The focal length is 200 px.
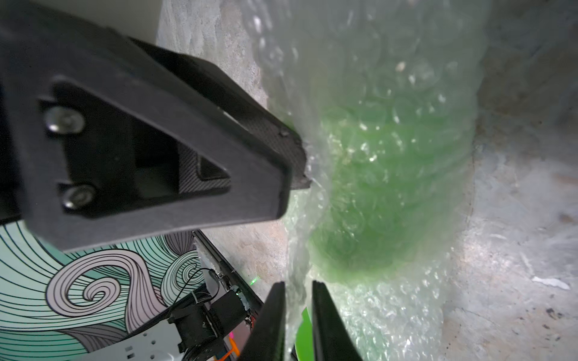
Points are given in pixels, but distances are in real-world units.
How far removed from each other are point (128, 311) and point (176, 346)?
0.427 m

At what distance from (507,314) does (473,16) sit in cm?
14.9

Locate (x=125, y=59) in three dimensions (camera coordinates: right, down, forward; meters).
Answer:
(-0.046, -0.031, 0.056)

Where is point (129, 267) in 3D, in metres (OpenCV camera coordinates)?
(-0.467, 0.238, 0.579)

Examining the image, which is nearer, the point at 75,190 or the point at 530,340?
the point at 75,190

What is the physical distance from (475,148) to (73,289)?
811mm

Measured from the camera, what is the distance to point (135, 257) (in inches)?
22.88

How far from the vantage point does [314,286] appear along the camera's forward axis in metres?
0.079

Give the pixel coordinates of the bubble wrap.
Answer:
(390, 93)

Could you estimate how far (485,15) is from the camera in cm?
8.9

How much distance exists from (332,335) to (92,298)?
0.775 metres

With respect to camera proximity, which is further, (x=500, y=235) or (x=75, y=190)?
(x=500, y=235)

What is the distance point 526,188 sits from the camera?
9.7 centimetres

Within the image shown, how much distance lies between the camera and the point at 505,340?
121 millimetres

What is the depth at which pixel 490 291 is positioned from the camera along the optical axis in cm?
11.9

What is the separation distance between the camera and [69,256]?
487 mm

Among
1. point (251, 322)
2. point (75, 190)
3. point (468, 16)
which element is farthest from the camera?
point (251, 322)

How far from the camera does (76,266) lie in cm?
50.1
